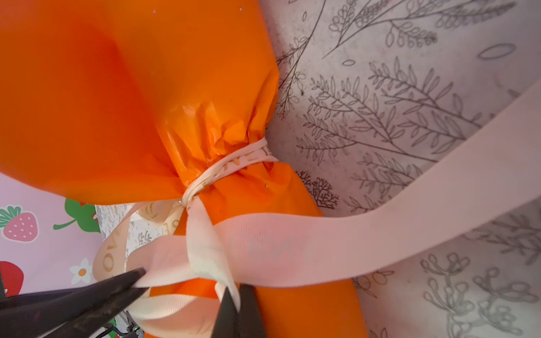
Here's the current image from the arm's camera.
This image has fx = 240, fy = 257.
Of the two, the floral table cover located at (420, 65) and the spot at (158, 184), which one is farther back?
spot at (158, 184)
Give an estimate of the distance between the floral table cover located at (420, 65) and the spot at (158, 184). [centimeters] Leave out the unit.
12.7
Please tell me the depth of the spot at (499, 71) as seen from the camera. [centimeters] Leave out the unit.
8.7
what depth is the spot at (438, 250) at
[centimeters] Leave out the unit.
10.8
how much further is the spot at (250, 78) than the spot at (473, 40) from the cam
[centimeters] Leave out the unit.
2.7
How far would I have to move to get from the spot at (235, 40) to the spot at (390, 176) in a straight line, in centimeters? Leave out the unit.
9.2
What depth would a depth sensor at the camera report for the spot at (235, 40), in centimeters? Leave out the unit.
11.1
